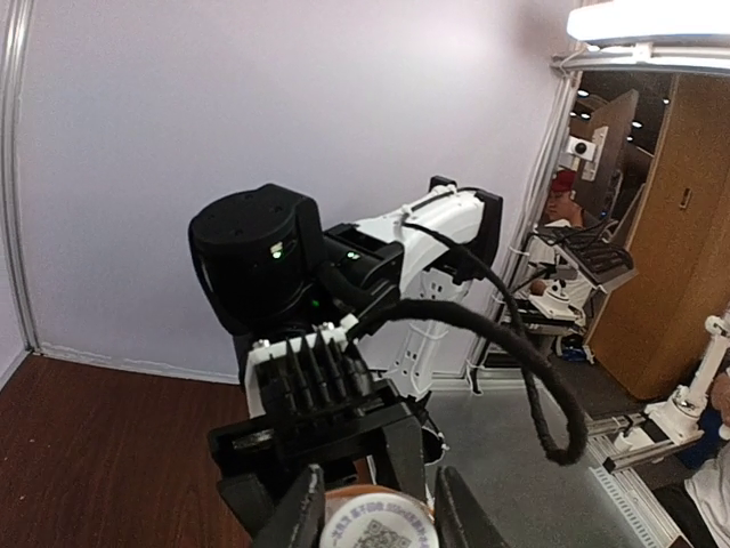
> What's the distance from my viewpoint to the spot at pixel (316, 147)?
60.5 cm
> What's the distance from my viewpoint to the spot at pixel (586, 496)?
58.0 cm
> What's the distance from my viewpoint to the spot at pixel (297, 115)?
57.6 cm
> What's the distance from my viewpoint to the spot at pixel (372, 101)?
58.6 cm
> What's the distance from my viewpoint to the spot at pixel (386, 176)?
64.7 cm
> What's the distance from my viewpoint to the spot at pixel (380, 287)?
27.3 cm
